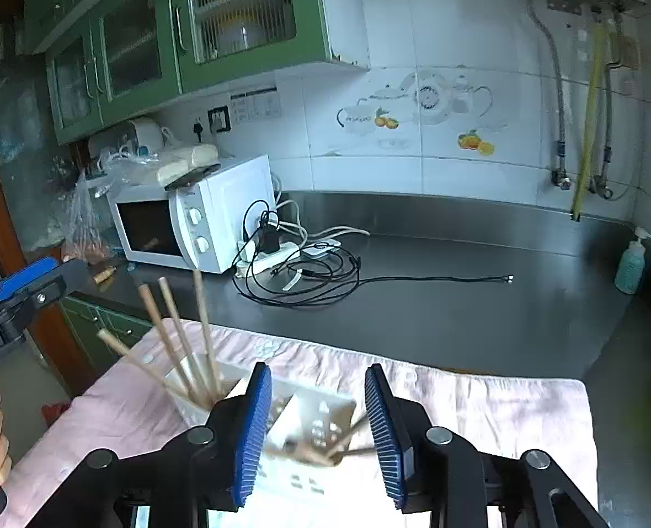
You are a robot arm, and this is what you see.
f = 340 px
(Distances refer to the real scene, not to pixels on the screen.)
Question: Please give distance of pixel column 221, row 133 from pixel column 217, row 481. Tell me briefly.
Answer: 115.6 centimetres

Question: Please give distance of pixel column 270, row 356 from pixel column 560, row 258. Tell me briefly.
Answer: 79.8 centimetres

Question: Please give distance of pixel column 96, row 271 from pixel column 73, row 396. Tell me briefly.
Answer: 74.4 centimetres

Question: Please determine whether pixel column 270, row 356 is closer to the camera than pixel column 560, row 258. Yes or no?
Answer: yes

Question: By how much does the camera's distance to pixel column 221, row 133 exceed its distance to pixel column 281, row 434? Tell me briefly.
Answer: Around 79.2 centimetres deeper.

